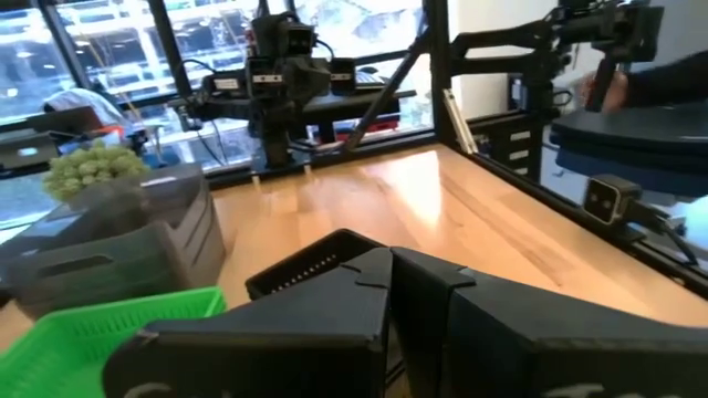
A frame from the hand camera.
lens-to-black basket at pixel column 299, row 271 distance (m) ... 0.343
the spot at column 552, row 152 range from camera (m) ... 1.642
the spot at column 28, row 40 depth from viewpoint (m) ... 2.699
the spot at column 82, row 144 / the black basket at pixel column 299, row 271 distance (m) ... 1.895
spatial distance the spot at column 552, row 152 to the spot at column 83, row 203 (m) ... 1.749
camera-to-spot at column 82, row 144 distance (m) ... 1.707
the spot at column 373, row 185 observed depth (m) ... 0.659
depth to the spot at column 439, row 230 (m) ... 0.477
